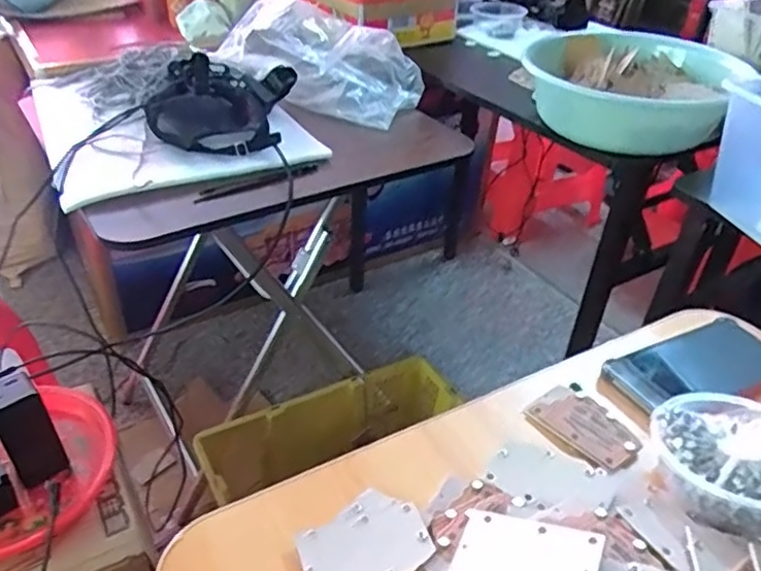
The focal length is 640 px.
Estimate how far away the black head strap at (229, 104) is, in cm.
102.3
